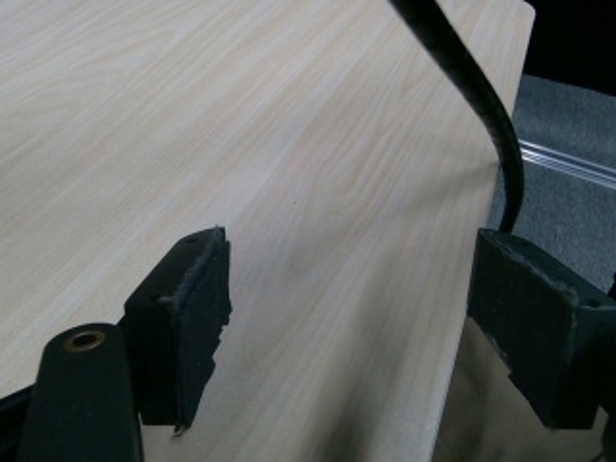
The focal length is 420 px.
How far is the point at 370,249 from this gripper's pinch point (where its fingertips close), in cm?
7.4

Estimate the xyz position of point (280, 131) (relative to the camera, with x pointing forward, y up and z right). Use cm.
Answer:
(23.3, 5.5, -1.5)

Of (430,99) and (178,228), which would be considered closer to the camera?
(178,228)

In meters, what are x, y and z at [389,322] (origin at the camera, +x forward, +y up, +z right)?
(0.163, -0.036, 0.032)

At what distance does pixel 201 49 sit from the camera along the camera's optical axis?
284 millimetres

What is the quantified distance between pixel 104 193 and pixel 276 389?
124 mm

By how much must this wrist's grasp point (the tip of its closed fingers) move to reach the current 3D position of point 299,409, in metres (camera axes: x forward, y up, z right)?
(0.028, -0.053, -0.014)

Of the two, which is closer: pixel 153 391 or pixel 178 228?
pixel 153 391

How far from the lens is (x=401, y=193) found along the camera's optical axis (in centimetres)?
20.8

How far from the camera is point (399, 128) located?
0.241 meters

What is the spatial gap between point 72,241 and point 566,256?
1.079 meters

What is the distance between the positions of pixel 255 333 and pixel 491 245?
0.096 m

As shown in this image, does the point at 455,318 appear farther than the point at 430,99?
No

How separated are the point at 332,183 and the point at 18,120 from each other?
17.5 centimetres

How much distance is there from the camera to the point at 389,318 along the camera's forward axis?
0.164 m

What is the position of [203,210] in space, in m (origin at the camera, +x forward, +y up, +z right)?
(0.195, 0.009, -0.049)

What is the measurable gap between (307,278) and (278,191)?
5.1 centimetres

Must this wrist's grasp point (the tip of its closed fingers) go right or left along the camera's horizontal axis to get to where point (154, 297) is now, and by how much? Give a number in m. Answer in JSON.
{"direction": "left", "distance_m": 0.037}

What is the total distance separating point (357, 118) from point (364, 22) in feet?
0.405

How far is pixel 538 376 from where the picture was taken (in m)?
0.076

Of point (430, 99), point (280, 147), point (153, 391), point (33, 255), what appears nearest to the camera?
point (153, 391)

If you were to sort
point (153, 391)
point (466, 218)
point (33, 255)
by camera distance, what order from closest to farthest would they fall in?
point (153, 391), point (33, 255), point (466, 218)

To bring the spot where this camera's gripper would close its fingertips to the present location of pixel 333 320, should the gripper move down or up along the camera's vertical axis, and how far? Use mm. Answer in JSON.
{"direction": "down", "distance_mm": 27}

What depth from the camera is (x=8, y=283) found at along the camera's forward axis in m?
0.166

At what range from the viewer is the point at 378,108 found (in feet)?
0.824

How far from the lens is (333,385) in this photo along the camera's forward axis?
147 millimetres

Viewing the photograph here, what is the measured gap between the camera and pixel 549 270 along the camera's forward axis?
0.259 ft
